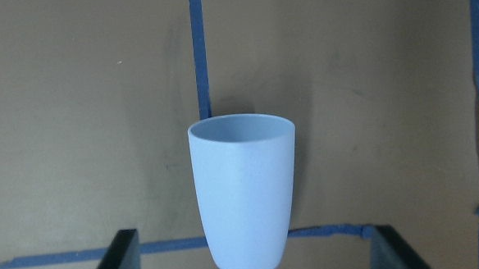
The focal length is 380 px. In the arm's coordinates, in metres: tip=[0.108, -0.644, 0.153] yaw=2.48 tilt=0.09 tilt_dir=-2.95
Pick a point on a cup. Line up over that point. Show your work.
Cup: pixel (241, 152)
Going straight down, the gripper lands at: (235, 183)
Gap right in the picture ≈ 0.004 m
Gap up in the picture ≈ 0.019 m
Picture right, in the arm's axes = (cos(yaw), sin(yaw)) = (cos(2.48), sin(2.48)) = (-0.789, 0.614)
Picture up, in the arm's axes = (-sin(yaw), cos(yaw)) = (-0.614, -0.789)
Move = gap right · picture right + gap up · picture up = 0.004 · (-0.789, 0.614) + 0.019 · (-0.614, -0.789) = (-0.015, -0.013) m
New position = tip + move = (0.108, -0.644) + (-0.015, -0.013) = (0.093, -0.657) m
Distance to move = √((-0.015)² + (-0.013)²) = 0.01985 m
Lined up before moving (within 0.02 m)? 0.01985 < 0.02, so yes
